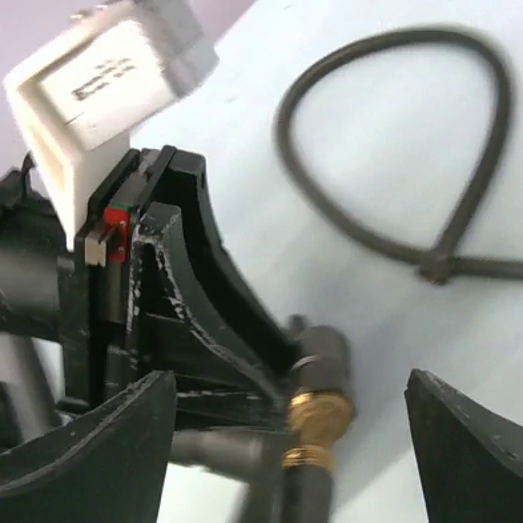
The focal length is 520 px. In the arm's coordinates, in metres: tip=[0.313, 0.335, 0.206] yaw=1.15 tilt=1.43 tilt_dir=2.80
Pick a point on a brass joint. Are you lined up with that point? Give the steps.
Brass joint: at (320, 415)
Spot straight below the gripper: (460, 497)
Gap right in the picture ≈ -0.019 m
Gap up in the picture ≈ 0.010 m
Picture right, in the arm's axes = (cos(yaw), sin(yaw)) = (cos(1.15), sin(1.15)) = (0.408, 0.913)
Picture up, in the arm's axes = (-sin(yaw), cos(yaw)) = (-0.913, 0.408)
Move = gap right × picture right + gap up × picture up = -0.019 × (0.408, 0.913) + 0.010 × (-0.913, 0.408) = (-0.017, -0.013) m
Goal = tip + move = (0.313, 0.335) + (-0.017, -0.013) = (0.296, 0.322) m
Distance to move = √((-0.017)² + (-0.013)²) = 0.021 m
Lined up (within 0.02 m)? 0.021 ≥ 0.02, so no
